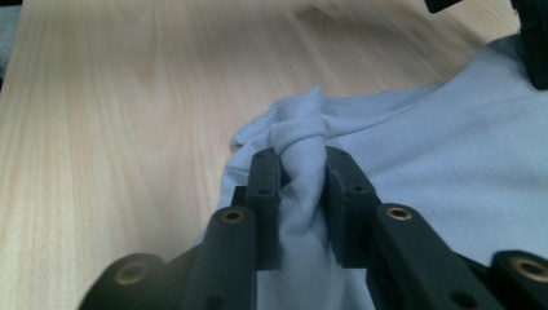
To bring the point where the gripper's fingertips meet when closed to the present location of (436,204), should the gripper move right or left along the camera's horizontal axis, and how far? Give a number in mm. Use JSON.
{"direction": "right", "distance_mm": 44}

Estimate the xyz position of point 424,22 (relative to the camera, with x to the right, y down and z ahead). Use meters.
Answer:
(0.099, -0.086, 0.182)

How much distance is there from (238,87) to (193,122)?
3.1cm

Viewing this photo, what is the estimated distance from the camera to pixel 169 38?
0.545 feet

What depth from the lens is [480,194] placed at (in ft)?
0.303

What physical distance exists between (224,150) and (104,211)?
5.3 centimetres

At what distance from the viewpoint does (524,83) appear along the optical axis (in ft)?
0.400

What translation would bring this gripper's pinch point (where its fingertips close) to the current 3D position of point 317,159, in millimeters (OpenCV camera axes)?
(5, -5, -24)

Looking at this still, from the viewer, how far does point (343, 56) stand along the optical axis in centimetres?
16.3

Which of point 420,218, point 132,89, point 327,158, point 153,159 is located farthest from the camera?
point 132,89

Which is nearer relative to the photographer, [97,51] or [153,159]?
[153,159]

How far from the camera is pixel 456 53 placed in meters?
0.166

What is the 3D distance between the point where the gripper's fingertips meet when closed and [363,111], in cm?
4.0

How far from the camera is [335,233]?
7.7 centimetres

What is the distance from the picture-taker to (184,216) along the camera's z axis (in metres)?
0.109

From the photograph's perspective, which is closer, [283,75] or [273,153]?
[273,153]

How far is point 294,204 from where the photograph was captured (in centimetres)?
8.4

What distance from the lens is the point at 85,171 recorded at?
0.118 metres

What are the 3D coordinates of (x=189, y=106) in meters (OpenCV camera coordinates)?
(-0.041, -0.024, 0.138)

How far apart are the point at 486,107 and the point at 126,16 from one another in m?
0.203

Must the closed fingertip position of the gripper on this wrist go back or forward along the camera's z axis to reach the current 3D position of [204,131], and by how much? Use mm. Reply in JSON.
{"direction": "forward", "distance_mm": 18}

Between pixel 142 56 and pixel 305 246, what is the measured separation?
0.140m

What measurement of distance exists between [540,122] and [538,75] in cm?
2.5

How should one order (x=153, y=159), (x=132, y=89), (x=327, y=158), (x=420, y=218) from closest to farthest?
1. (x=420, y=218)
2. (x=327, y=158)
3. (x=153, y=159)
4. (x=132, y=89)

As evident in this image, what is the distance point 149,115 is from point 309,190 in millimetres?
91

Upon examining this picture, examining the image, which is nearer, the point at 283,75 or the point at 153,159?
the point at 153,159

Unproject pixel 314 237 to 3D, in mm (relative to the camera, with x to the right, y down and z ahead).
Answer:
(12, 24, 80)
